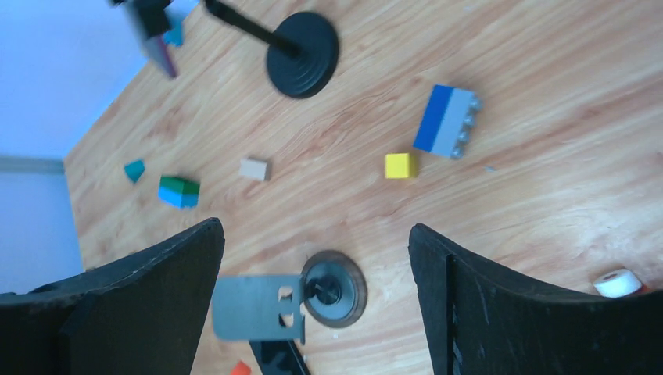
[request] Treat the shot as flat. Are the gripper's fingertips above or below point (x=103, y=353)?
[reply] Above.
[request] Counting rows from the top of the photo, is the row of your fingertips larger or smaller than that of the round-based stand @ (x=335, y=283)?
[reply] Smaller.
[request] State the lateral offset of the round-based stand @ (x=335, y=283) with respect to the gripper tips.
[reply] 1.4 cm to the right.
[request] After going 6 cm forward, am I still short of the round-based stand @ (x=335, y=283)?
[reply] Yes.
